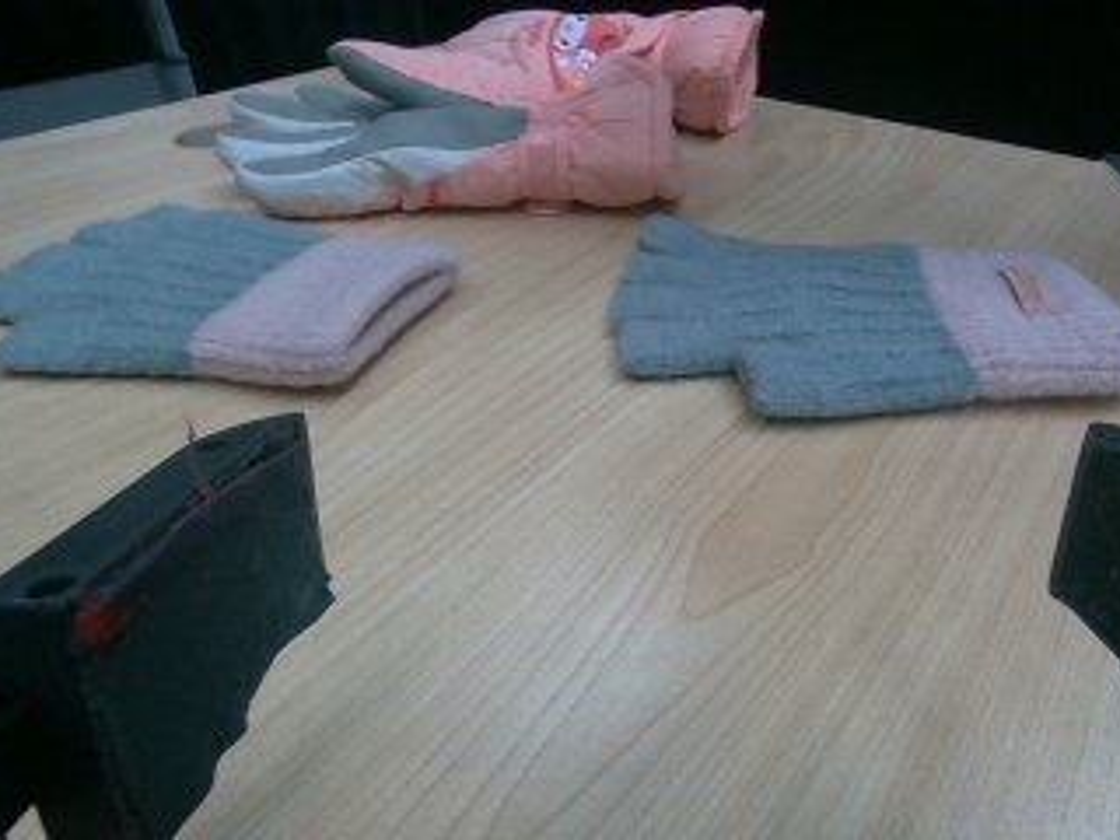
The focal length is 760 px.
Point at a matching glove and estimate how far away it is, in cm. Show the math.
Position in the image: (334, 152)
Edge pixels: (225, 131), (673, 131)
Size in pixels = 673 - 225 = 448 px
Physical size ≈ 20.2 cm
Distance from the camera = focal length × physical size / size in pixels = 760 × 20.2 / 448 = 34.3 cm
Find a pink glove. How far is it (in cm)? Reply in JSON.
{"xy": [505, 43], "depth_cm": 42.5}
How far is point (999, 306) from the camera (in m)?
0.239
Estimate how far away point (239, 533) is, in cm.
7.6
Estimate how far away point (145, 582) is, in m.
0.063
